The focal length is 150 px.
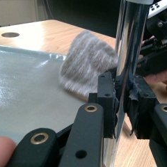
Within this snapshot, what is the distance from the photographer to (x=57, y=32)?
55.2 centimetres

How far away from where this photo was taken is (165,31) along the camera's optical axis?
0.604ft

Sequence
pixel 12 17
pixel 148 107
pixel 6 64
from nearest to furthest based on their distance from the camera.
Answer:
pixel 148 107 → pixel 6 64 → pixel 12 17

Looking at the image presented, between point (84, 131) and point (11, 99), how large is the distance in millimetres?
227

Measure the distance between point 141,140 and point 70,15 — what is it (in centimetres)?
134.8

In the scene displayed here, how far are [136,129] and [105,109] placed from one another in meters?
0.022

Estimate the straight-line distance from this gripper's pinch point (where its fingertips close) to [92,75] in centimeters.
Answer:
14.0

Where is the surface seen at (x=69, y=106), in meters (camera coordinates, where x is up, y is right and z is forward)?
(-0.037, -0.021, 0.246)

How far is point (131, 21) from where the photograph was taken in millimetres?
74

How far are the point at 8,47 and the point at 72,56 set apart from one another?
0.224 meters

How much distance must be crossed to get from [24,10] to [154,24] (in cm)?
186.0

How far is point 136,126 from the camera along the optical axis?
0.081 meters

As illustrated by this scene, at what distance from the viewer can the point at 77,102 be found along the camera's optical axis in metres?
0.255

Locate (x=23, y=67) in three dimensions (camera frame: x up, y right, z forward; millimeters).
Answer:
(35, -126, 341)

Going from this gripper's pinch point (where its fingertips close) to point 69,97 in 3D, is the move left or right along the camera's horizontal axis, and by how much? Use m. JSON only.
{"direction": "left", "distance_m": 0.049}

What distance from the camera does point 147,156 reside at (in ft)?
0.584

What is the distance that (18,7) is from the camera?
5.517 ft

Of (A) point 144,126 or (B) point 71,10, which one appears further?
(B) point 71,10

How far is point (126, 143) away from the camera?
19.3cm

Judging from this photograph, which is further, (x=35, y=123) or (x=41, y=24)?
(x=41, y=24)

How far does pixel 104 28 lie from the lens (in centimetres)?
113.9

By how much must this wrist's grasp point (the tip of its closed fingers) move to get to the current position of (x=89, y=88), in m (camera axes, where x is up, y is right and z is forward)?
(0.000, -0.015, 0.145)

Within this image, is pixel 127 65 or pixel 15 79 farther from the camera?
pixel 15 79

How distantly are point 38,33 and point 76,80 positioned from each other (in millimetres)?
345

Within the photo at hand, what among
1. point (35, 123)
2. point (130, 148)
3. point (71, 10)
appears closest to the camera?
point (130, 148)

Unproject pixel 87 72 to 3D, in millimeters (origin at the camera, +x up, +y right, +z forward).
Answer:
(19, 7, 251)

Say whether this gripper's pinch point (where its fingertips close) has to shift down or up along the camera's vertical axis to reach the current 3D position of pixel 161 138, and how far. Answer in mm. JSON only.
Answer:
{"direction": "down", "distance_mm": 19}
